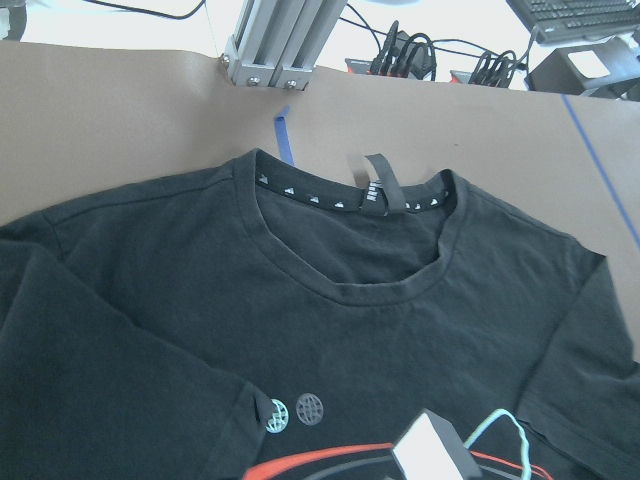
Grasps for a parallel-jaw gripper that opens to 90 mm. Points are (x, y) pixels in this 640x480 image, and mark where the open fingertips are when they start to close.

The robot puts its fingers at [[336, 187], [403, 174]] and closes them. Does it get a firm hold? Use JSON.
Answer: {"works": true}

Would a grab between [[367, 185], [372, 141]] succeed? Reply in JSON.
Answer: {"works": false, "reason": "finger_hits_object"}

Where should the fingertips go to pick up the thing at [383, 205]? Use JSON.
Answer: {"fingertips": [[353, 158], [401, 223]]}

